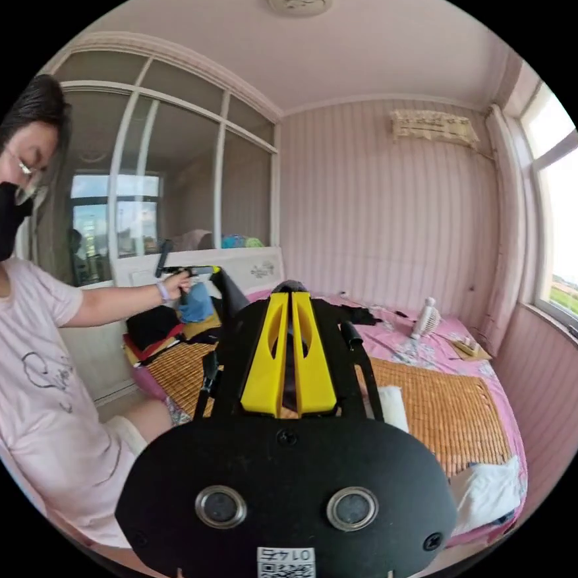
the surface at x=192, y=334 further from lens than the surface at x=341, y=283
no
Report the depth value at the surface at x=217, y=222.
Somewhere near 168 centimeters.
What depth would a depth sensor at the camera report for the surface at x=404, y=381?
The surface at x=404, y=381 sits about 81 centimeters away.
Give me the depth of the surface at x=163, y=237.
The depth is 131 centimeters.
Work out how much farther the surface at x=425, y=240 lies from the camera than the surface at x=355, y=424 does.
Something like 154 centimeters.
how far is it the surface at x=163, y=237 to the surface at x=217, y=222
Somewhere around 56 centimeters.
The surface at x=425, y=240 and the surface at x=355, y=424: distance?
It's about 216 centimeters.
